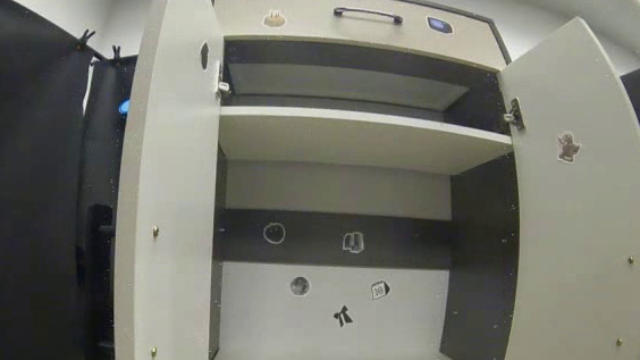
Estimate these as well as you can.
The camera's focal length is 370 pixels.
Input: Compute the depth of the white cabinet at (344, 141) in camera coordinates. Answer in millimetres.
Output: 595 millimetres.
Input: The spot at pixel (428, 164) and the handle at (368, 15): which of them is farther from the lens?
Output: The spot at pixel (428, 164).
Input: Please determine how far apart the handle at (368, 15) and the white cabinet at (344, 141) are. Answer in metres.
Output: 0.248 metres.
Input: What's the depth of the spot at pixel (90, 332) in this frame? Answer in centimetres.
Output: 82.5 centimetres.
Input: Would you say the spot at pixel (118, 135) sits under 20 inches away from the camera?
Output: No.
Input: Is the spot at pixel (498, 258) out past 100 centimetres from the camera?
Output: No.
